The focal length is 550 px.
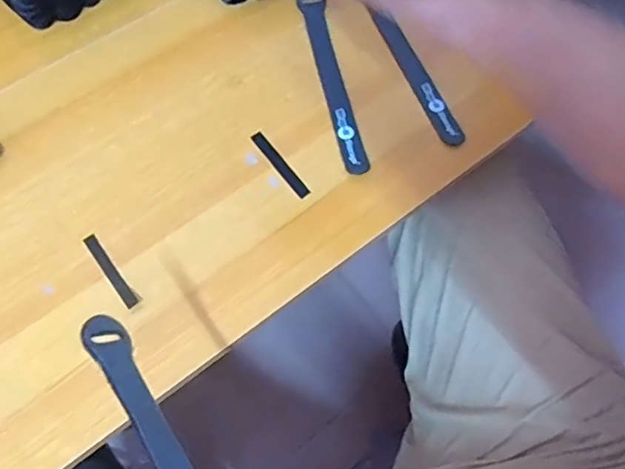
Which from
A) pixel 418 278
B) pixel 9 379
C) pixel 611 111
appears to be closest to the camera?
pixel 611 111

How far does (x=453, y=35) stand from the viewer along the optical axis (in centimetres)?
29.5

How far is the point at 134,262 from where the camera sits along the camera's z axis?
0.412m

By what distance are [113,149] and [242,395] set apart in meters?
0.502

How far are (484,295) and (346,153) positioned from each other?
0.174 meters

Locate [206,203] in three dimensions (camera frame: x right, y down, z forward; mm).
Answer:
(-84, -25, 438)

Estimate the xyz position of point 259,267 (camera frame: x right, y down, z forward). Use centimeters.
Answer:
(-4.1, 2.5, 41.9)

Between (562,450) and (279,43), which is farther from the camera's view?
(279,43)

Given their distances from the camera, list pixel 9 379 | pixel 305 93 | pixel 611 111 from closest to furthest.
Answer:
pixel 611 111 < pixel 9 379 < pixel 305 93

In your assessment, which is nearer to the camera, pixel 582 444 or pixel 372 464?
pixel 582 444

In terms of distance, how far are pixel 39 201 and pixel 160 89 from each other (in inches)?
5.41

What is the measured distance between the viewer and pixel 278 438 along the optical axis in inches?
32.39

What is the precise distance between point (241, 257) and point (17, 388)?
0.179 meters

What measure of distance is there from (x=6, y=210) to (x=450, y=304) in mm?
383

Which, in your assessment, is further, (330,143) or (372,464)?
(372,464)

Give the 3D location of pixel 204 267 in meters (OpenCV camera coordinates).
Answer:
(-0.082, 0.025, 0.415)

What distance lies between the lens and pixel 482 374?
0.482m

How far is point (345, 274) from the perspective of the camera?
95.3 cm

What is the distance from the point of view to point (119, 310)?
1.293 ft

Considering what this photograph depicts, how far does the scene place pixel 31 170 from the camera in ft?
1.432

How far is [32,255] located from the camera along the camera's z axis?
40.9 cm

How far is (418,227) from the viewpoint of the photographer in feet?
1.726

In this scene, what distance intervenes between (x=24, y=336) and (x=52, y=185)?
0.121 metres
